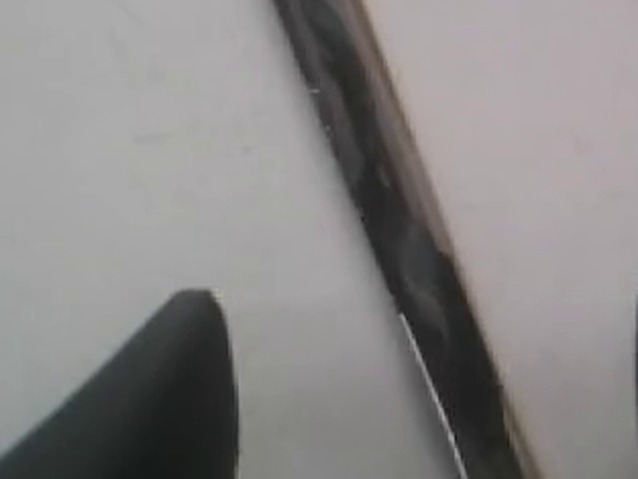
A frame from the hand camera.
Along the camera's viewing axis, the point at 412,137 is 0.148 meters out.
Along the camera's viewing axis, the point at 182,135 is 0.150 meters out.
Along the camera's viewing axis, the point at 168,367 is 0.103 meters out.
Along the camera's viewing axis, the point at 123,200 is 0.151 meters out.
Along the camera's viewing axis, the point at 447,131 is 0.148 meters out.
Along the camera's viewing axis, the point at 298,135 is 0.149 meters out.
